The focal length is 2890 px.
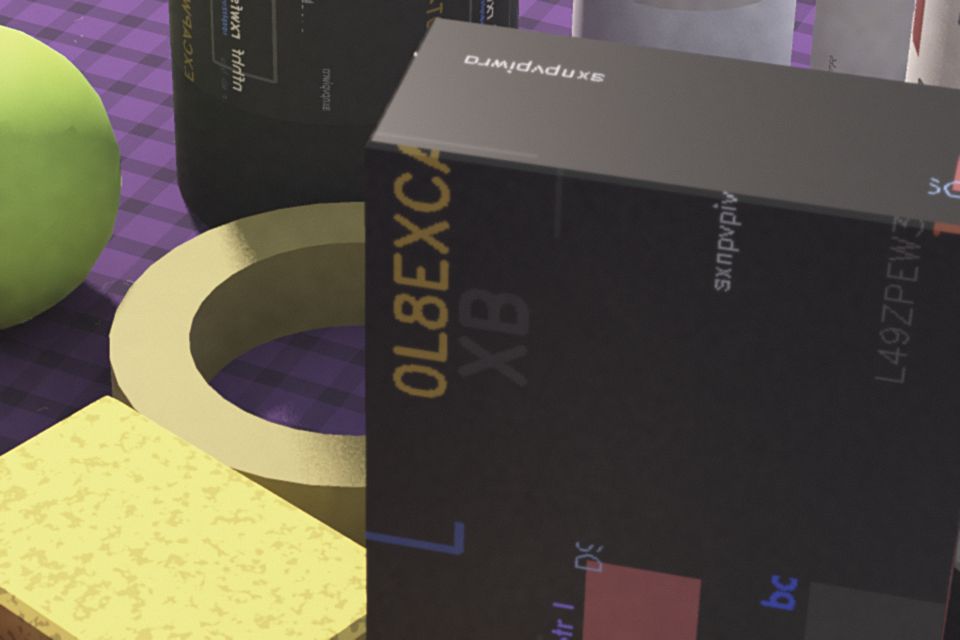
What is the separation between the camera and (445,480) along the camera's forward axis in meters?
0.447

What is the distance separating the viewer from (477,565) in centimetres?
45.5

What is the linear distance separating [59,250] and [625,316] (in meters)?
0.269

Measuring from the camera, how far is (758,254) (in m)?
0.411

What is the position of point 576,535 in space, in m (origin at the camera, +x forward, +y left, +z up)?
(0.447, -0.015, -0.033)

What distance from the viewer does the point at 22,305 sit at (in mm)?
669

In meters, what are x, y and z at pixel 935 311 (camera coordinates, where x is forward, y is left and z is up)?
(0.409, -0.064, 0.001)

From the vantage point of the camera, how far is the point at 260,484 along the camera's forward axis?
61.1cm

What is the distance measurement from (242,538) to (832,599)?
16.2 cm

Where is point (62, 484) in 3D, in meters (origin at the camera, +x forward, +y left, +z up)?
(0.582, 0.084, -0.033)

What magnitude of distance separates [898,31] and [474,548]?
0.871 feet

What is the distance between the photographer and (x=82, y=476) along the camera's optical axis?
1.916ft

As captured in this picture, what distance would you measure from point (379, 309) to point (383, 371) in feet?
0.037

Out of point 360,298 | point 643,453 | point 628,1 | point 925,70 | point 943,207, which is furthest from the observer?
point 628,1

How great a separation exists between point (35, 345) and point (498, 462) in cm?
26.9

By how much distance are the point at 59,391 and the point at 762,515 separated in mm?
276

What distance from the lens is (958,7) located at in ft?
1.964

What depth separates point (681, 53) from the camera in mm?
439

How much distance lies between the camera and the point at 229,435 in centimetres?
62.1

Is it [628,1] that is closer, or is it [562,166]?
[562,166]

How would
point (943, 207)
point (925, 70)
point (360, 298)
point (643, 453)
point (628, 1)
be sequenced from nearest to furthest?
1. point (943, 207)
2. point (643, 453)
3. point (925, 70)
4. point (360, 298)
5. point (628, 1)

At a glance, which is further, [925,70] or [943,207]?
[925,70]

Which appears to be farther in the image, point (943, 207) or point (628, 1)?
point (628, 1)
